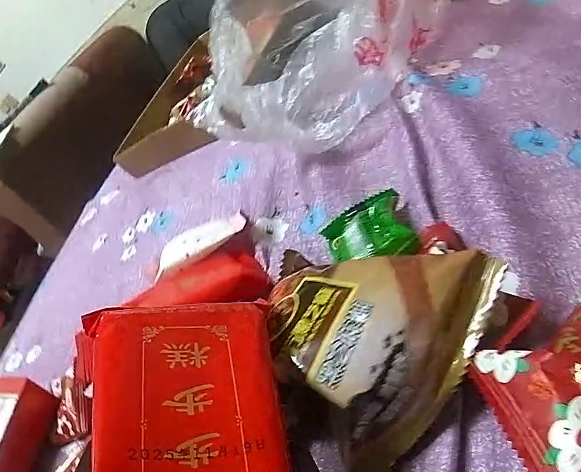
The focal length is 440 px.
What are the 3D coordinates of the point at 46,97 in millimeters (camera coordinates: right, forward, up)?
(-809, 1334, 534)

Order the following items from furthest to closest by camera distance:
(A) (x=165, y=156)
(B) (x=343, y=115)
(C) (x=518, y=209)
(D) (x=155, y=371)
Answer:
(A) (x=165, y=156) > (B) (x=343, y=115) > (C) (x=518, y=209) > (D) (x=155, y=371)

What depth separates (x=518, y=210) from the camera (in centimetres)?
16.7

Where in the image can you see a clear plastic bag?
[328, 24]

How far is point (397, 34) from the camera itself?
251 millimetres

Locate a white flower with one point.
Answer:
[569,445]

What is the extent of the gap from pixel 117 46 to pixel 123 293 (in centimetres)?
169.0

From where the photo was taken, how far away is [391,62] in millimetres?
258

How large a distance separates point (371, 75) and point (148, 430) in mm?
239

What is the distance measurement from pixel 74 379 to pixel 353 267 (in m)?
0.198

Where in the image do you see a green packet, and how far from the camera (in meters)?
[369,227], 0.187 meters

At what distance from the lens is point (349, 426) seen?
4.61 inches

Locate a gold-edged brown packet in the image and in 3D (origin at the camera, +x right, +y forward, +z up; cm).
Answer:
(391, 346), at (2.8, 11.6, -2.9)

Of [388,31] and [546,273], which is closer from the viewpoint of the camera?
[546,273]

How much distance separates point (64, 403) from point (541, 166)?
29.8cm

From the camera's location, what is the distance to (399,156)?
231mm

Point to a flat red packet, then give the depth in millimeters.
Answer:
[190, 453], 89 millimeters

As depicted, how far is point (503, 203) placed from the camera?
0.570 feet

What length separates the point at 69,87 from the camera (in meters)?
1.405

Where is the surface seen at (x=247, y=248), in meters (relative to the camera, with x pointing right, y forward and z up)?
(-0.025, 0.251, -0.007)

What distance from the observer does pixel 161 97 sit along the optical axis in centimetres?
56.1
